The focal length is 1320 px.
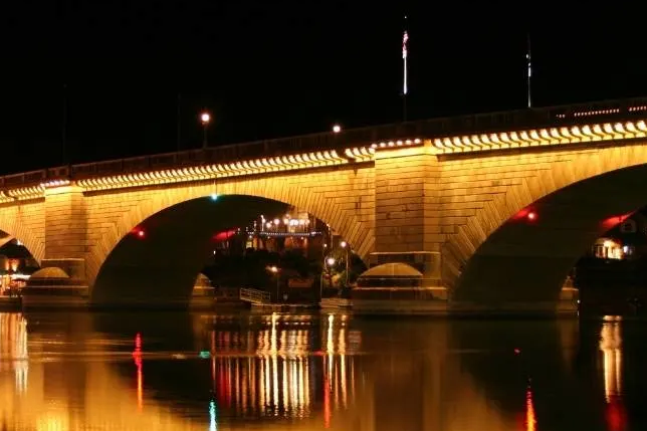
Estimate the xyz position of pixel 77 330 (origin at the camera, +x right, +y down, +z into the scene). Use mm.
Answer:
(-10685, 4986, 56814)

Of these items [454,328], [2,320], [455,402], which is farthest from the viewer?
[2,320]

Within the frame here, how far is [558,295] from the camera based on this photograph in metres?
66.2

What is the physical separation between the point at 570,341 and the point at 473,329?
7.09m

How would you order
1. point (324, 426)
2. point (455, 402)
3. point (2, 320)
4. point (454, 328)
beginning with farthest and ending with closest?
point (2, 320) > point (454, 328) > point (455, 402) > point (324, 426)

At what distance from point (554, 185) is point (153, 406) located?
110 ft

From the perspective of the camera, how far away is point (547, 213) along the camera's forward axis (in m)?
58.2

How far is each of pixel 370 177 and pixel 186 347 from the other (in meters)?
21.7

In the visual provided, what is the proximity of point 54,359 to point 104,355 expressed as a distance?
8.29ft

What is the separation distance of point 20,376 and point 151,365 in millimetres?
5162

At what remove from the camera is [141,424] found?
2153cm

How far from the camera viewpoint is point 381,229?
61.5 metres

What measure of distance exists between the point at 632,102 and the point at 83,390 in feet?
101

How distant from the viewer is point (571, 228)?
60642 mm

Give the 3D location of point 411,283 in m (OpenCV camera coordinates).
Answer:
(3.97, 3.09, 59.72)

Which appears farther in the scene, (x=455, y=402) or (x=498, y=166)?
(x=498, y=166)

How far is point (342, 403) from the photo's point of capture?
25.3m

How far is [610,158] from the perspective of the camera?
173 feet

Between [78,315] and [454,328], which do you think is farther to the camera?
[78,315]

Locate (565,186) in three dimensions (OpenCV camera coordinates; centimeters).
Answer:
(988, -119, 5448)

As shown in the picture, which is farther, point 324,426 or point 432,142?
point 432,142

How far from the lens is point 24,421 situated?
70.8 feet

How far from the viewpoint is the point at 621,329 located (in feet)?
200
